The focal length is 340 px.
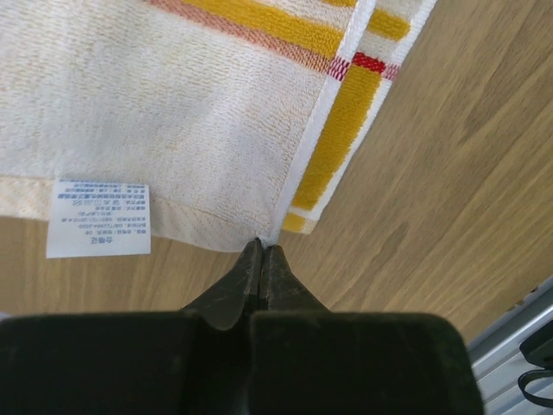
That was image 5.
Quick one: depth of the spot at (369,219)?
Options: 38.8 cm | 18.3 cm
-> 18.3 cm
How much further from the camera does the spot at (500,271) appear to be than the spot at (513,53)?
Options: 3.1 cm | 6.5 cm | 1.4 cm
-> 6.5 cm
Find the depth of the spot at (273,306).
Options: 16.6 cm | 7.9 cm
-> 7.9 cm
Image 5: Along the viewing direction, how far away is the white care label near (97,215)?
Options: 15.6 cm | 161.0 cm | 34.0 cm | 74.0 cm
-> 15.6 cm
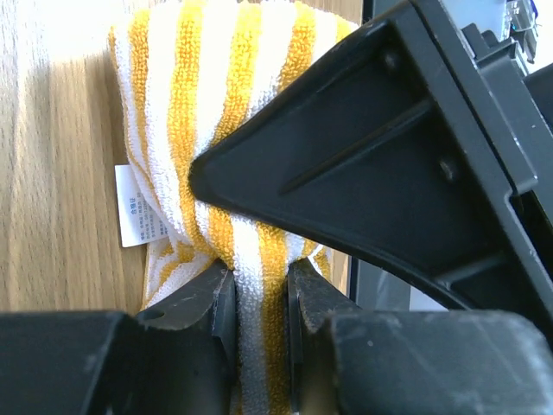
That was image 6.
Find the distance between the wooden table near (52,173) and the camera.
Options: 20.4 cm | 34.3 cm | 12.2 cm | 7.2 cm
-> 12.2 cm
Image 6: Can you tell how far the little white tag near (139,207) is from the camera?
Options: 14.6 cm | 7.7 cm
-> 14.6 cm
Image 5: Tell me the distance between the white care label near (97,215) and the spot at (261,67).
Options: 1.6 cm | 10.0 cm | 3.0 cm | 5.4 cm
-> 10.0 cm
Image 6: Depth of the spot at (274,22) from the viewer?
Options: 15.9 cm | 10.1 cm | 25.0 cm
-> 10.1 cm
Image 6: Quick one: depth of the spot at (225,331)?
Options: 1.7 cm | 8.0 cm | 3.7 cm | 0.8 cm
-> 8.0 cm
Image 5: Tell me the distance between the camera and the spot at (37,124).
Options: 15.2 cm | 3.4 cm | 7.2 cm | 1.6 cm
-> 15.2 cm
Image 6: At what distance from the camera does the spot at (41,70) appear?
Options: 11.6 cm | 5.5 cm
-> 11.6 cm
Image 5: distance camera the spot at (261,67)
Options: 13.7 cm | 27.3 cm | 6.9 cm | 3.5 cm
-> 13.7 cm
